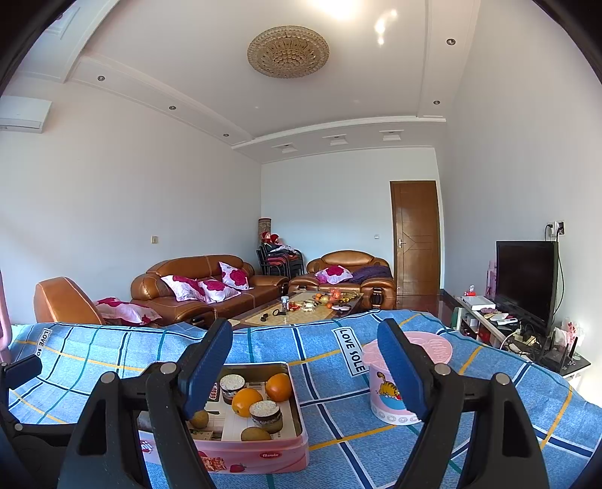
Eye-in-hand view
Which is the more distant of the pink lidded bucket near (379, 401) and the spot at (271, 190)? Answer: spot at (271, 190)
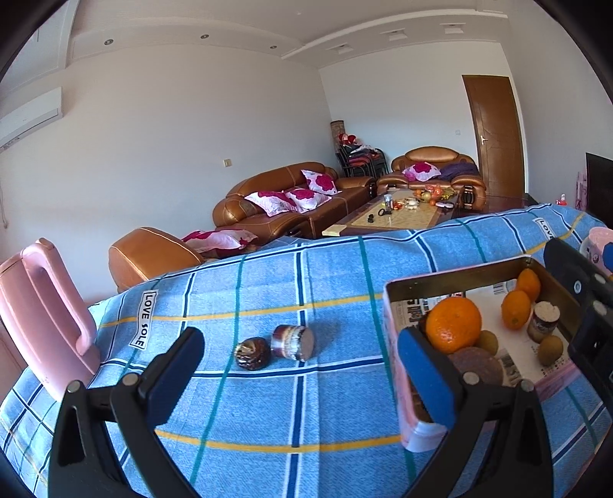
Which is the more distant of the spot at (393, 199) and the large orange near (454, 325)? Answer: spot at (393, 199)
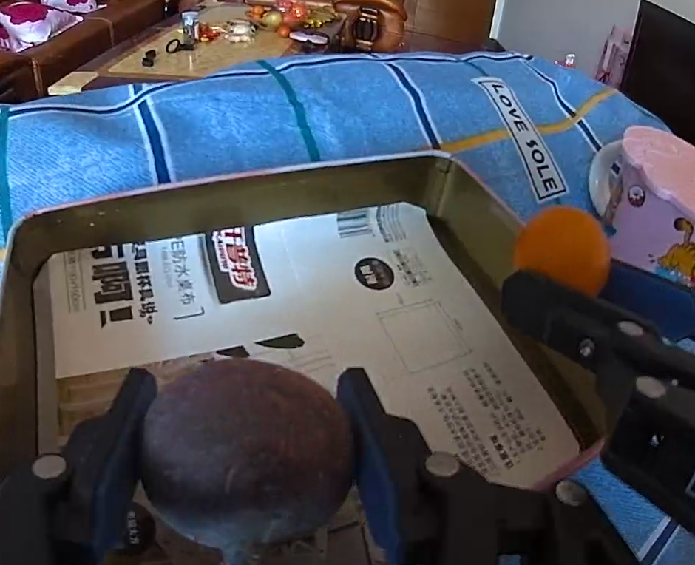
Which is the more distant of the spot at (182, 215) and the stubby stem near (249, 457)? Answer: spot at (182, 215)
